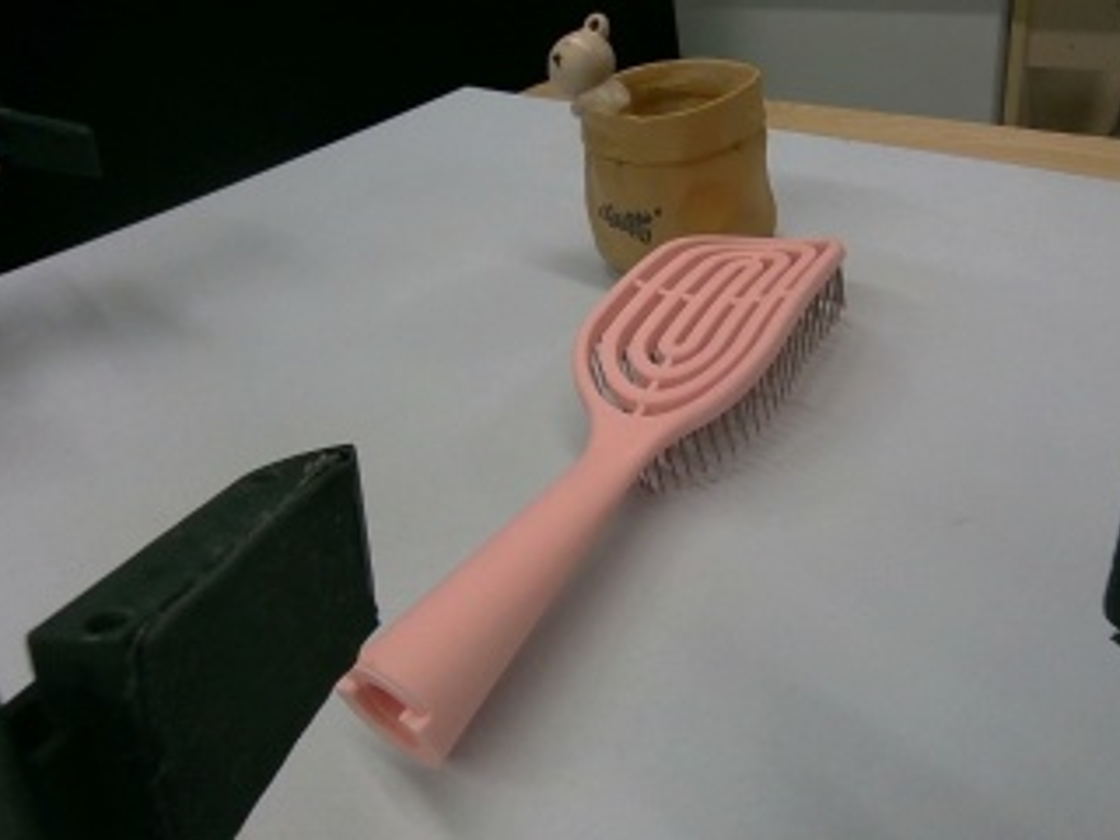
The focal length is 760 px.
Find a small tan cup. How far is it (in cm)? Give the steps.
Pixel: (677, 152)
Endpoints: (586, 171), (764, 152)
Size in the image = sqrt((764 - 586)^2 + (171 - 152)^2) = 179 px
Physical size: about 7.4 cm
Depth = focal length * physical size / size in the image = 760 * 7.4 / 179 = 31.4 cm
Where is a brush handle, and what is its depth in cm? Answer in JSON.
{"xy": [435, 659], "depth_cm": 16.5}
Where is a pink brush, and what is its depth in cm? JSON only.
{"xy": [701, 330], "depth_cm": 24.5}
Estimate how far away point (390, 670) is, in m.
0.161
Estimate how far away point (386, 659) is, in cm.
16.3
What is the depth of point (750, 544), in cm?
21.6
